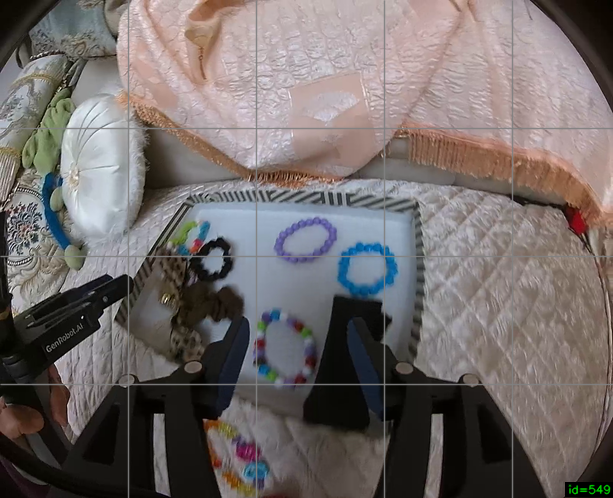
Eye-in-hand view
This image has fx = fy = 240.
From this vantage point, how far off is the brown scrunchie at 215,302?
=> Somewhere near 225 mm.
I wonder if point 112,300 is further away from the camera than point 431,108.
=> nope
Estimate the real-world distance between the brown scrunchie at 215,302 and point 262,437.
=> 140 mm or so.
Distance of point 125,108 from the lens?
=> It's about 294 mm away.
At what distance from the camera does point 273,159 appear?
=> Roughly 288 mm from the viewpoint.
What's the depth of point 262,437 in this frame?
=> Point 262,437 sits about 161 mm away.
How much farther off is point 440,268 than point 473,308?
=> By about 34 mm.
